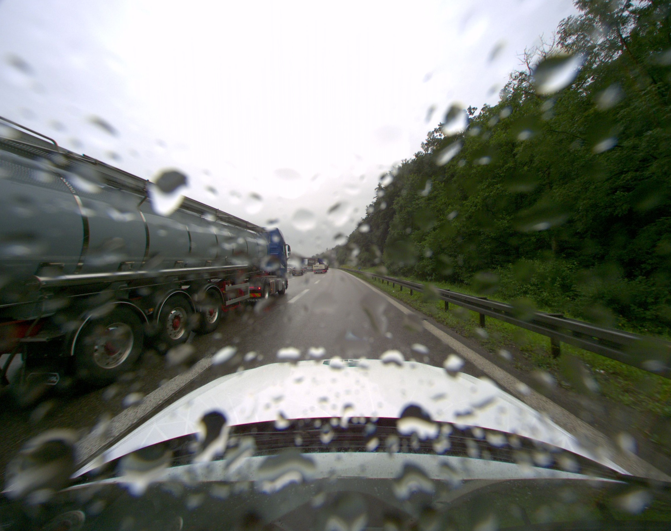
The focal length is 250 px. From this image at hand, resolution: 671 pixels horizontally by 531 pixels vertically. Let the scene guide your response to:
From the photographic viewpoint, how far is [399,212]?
3264 cm

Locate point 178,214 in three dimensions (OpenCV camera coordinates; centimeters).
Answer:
(-377, -114, 586)

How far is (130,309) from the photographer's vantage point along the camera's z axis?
3.67m

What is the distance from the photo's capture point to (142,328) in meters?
3.91

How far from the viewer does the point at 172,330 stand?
471cm

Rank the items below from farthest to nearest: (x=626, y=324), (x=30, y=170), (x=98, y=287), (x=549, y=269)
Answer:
(x=549, y=269), (x=626, y=324), (x=98, y=287), (x=30, y=170)

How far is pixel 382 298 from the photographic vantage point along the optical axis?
459 inches

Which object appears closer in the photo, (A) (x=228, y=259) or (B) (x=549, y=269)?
(A) (x=228, y=259)

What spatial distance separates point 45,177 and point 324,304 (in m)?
7.99

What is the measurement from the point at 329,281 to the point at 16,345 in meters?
21.4

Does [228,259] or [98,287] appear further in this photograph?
[228,259]

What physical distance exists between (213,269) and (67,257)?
115 inches

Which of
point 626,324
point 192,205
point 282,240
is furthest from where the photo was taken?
point 282,240

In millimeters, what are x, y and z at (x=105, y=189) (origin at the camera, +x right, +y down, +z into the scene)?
(-3609, -1135, 3860)

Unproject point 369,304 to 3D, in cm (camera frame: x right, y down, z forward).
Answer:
(115, 155, 985)

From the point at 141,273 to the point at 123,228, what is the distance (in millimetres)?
831

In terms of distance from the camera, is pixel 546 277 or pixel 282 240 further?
pixel 282 240

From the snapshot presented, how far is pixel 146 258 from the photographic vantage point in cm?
445

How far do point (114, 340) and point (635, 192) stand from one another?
13777mm

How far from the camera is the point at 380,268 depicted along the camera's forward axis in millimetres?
68906

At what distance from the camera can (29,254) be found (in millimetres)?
2733

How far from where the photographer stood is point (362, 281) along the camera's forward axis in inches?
914

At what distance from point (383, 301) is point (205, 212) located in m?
7.16
